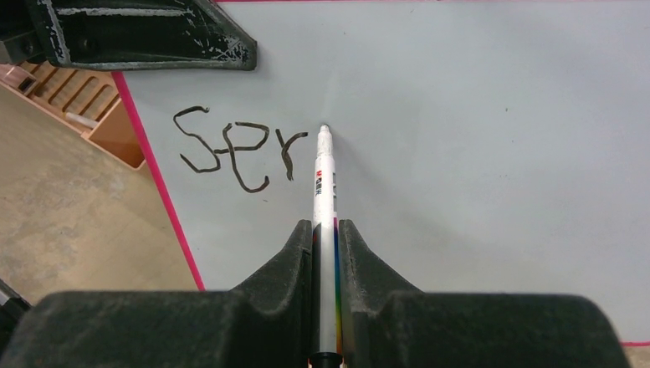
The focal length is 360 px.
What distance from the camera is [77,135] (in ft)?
1.44

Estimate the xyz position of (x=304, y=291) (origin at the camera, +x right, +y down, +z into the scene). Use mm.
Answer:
(-4, 23, 77)

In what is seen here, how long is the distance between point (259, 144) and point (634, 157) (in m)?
0.22

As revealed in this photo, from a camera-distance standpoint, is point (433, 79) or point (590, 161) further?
point (590, 161)

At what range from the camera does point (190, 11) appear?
0.16 meters

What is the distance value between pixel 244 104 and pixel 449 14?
0.367ft

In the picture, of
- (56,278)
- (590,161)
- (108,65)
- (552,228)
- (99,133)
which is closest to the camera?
(108,65)

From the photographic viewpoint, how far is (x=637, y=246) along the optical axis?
0.25m

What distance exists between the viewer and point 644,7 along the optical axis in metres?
0.16

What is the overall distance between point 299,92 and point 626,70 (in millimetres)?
166

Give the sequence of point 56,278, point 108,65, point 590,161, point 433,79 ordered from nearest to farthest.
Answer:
point 108,65 → point 433,79 → point 590,161 → point 56,278

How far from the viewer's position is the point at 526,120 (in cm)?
19.7

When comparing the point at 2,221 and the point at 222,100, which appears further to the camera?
the point at 2,221

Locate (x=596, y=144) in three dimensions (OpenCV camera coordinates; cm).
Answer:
(15.5, -2.3, 20.4)

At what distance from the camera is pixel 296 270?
0.09 meters

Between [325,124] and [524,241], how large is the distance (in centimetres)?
16.6

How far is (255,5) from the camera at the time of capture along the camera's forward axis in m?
0.17

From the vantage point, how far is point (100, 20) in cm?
16.0

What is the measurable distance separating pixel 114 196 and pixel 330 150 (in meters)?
0.33

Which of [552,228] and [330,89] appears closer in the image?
[330,89]

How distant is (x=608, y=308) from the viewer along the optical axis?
295mm

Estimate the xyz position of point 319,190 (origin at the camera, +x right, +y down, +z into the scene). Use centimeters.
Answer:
(-0.3, 0.3, 16.4)

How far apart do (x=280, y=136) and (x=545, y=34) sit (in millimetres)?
143
